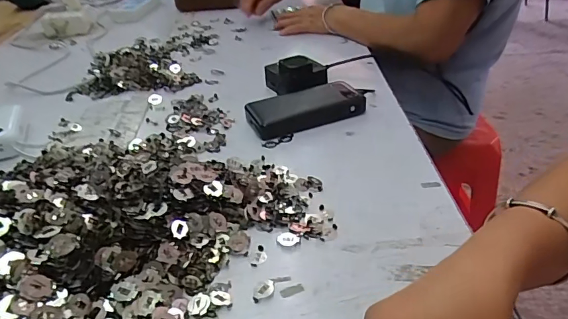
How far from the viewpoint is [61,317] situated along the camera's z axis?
0.316 meters

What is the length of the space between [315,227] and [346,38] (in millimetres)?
542

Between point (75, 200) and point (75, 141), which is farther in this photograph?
point (75, 141)

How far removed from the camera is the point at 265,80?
67.9 centimetres

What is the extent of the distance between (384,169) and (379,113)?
13.3cm

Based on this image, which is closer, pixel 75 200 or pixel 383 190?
pixel 75 200

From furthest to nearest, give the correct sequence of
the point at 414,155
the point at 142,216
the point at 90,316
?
the point at 414,155 → the point at 142,216 → the point at 90,316

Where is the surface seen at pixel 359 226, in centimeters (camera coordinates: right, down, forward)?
(7.3, 6.5, 40.2)

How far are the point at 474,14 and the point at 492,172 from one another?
47.2 centimetres

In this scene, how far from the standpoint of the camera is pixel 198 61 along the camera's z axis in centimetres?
80.7

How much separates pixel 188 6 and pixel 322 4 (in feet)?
1.147

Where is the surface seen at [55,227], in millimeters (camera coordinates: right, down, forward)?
(-186, 56, 349)

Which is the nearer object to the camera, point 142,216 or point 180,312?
point 180,312

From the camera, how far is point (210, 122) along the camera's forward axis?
0.595m

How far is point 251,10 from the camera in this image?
1.022m

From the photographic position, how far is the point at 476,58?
0.821 meters

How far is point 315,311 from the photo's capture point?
0.330 metres

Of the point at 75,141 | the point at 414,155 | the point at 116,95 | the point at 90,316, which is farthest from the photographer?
the point at 116,95

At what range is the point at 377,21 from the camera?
2.605 ft

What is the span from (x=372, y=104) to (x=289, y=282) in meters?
0.339

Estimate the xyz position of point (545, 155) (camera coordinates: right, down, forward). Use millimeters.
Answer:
(1148, -18, 1812)

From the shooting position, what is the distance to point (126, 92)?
2.280ft

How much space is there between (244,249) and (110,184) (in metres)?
0.134
